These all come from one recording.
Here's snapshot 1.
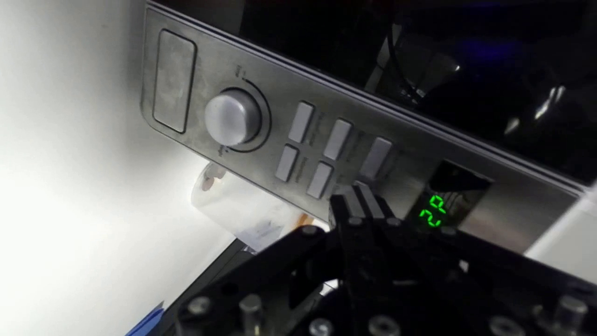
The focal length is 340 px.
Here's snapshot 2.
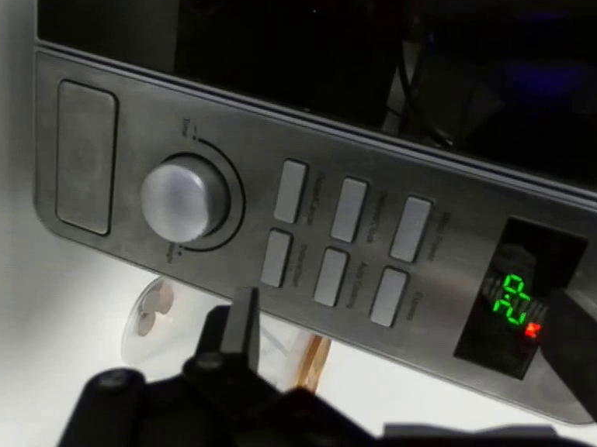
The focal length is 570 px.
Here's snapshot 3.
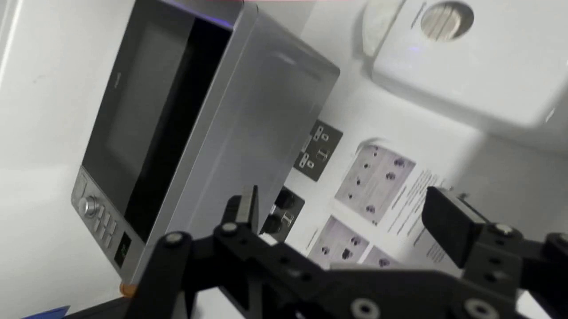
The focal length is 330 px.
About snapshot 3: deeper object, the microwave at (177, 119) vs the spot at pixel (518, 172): the spot at pixel (518, 172)
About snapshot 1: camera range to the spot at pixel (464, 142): 159 mm
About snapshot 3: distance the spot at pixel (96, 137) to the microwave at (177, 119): 219 mm
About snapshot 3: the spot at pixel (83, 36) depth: 510 mm
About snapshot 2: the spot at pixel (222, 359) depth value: 119 mm
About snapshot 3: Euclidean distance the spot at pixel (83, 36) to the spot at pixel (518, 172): 788 mm
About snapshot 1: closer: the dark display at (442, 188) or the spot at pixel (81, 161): the dark display at (442, 188)
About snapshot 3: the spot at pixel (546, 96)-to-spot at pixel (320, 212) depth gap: 291 mm
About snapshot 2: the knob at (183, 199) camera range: 212 mm
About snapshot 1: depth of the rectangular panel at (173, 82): 223 mm
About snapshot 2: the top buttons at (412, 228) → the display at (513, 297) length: 41 mm
